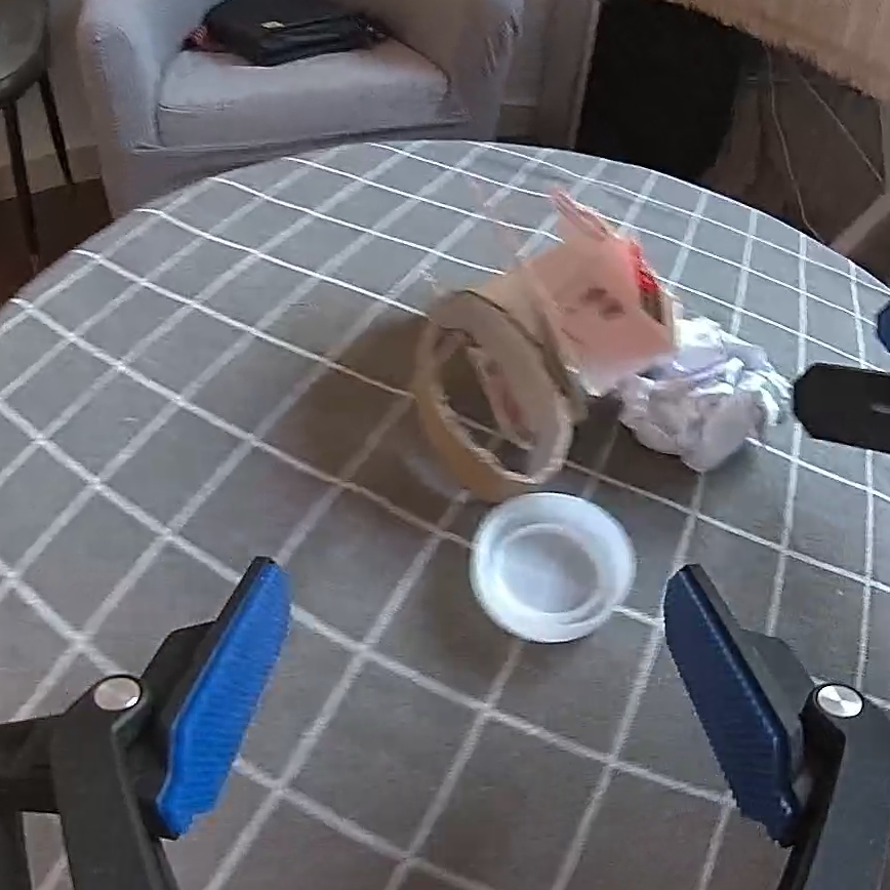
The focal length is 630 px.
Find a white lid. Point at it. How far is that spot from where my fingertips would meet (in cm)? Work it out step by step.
Where the fingertips would meet: at (472, 570), depth ≈ 13.1 cm
White lid: at (553, 568), depth ≈ 15.9 cm
Forward = object depth - fingertip depth = 15.9 - 13.1 = 2.8 cm
Right of the fingertips ≈ 2.1 cm
Down from the fingertips ≈ 0.7 cm
Distance = √(forward² + right² + down²) = √(2.8² + 2.1² + 0.7²) = 3.6 cm
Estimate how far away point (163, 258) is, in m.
0.24
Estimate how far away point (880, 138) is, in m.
1.04
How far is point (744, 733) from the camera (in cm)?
7.2
